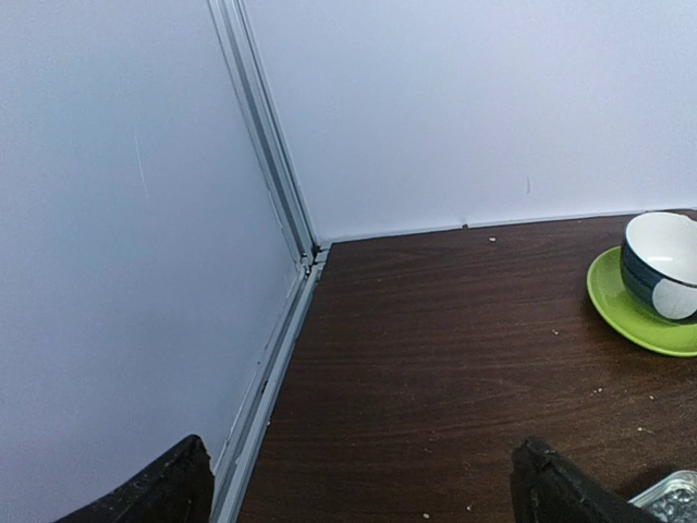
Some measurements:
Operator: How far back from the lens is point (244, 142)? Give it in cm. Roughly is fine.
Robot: roughly 40 centimetres
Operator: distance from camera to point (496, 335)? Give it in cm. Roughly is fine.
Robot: roughly 29 centimetres
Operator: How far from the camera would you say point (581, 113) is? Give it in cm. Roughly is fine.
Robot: roughly 36 centimetres
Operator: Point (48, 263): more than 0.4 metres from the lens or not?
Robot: no
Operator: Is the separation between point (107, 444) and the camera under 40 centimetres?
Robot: yes
